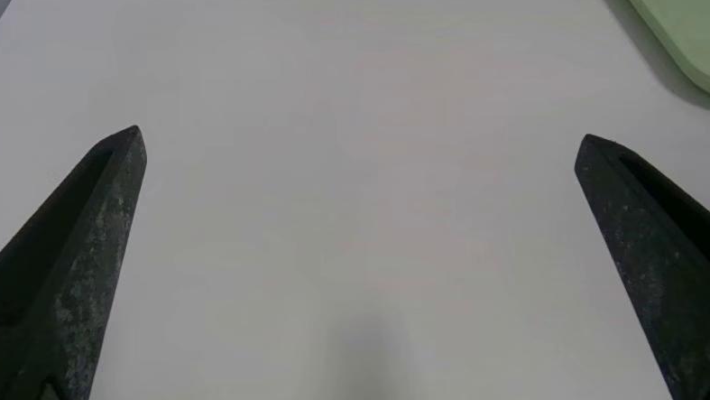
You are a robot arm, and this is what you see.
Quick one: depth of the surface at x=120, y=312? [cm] Approximately 24.2 centimetres
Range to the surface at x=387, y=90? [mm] Approximately 318 millimetres
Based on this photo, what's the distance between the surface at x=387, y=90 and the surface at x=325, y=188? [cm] Approximately 7.5 centimetres
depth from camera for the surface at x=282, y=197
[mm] Approximately 275 millimetres
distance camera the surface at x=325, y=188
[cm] Approximately 27.6 centimetres
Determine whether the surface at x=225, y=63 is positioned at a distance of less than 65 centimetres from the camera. Yes
